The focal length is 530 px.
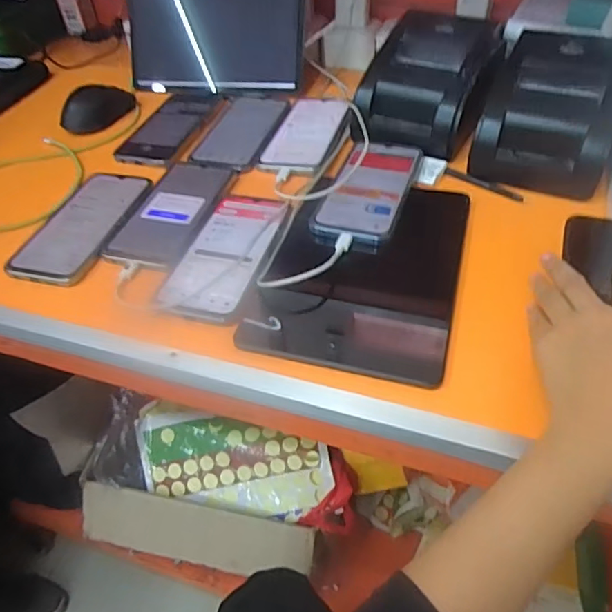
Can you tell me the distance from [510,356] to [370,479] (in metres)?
0.512

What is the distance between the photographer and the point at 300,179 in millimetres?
594

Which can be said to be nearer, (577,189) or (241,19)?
(577,189)

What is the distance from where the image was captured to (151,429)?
894 millimetres

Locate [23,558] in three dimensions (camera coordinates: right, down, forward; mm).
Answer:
(-578, 517, 1073)

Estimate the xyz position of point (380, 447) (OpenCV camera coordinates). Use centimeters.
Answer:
(5.6, 10.6, 39.8)

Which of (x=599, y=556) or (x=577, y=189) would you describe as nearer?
(x=577, y=189)

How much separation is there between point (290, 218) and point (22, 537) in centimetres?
92.5

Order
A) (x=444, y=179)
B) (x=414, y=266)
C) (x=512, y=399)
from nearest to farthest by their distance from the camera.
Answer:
(x=512, y=399), (x=444, y=179), (x=414, y=266)

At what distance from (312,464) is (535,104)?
1.947 ft

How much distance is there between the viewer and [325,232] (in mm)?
505

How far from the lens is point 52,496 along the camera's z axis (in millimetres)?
1043

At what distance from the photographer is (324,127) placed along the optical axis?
662mm

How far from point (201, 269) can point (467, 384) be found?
9.81 inches

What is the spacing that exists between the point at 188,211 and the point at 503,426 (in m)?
0.359

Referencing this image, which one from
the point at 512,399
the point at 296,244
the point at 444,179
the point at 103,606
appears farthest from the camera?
the point at 103,606

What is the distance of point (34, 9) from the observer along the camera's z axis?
87.3 cm

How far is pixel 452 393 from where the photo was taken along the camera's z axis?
0.387m

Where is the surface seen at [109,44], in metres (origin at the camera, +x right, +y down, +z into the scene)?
(-0.336, -0.447, 0.898)

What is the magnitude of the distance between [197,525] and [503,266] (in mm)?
675

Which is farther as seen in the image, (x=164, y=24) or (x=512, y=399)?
(x=164, y=24)

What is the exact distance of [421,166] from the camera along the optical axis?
585 millimetres

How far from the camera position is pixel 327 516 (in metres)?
0.821
